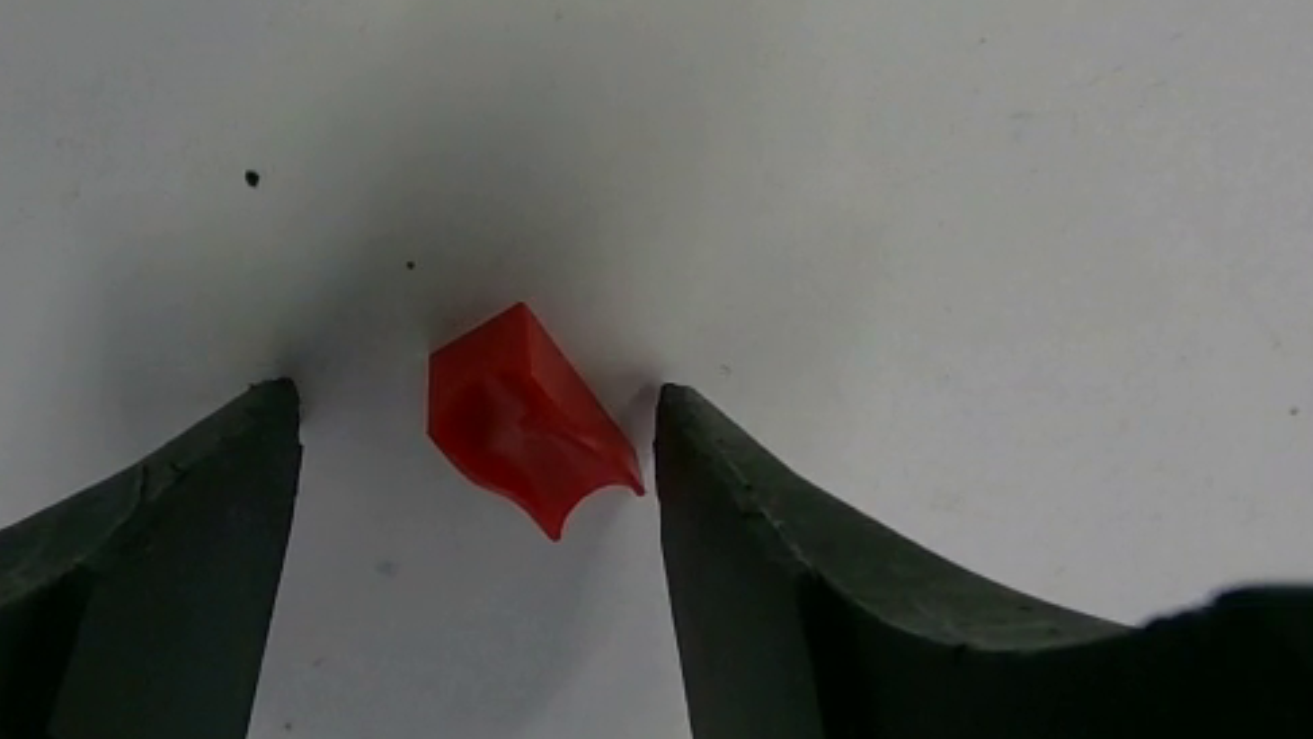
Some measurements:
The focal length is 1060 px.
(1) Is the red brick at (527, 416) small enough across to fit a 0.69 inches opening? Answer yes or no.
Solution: no
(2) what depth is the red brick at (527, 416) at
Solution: Looks like 5.3 inches.
